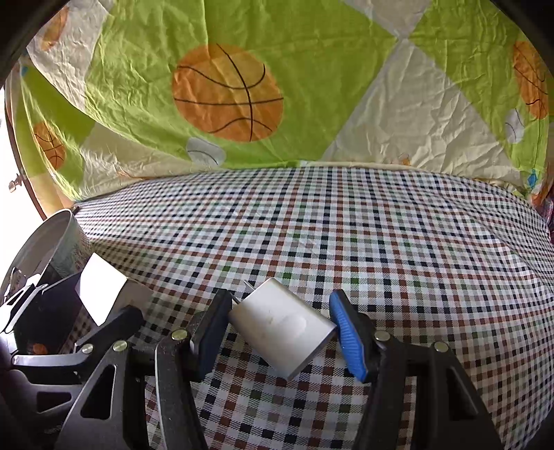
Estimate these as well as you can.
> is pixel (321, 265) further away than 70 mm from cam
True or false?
true
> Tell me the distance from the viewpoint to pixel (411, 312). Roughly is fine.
131 mm
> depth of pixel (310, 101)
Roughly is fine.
232 mm
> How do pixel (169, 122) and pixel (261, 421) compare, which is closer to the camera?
pixel (261, 421)
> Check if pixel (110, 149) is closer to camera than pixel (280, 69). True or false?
false
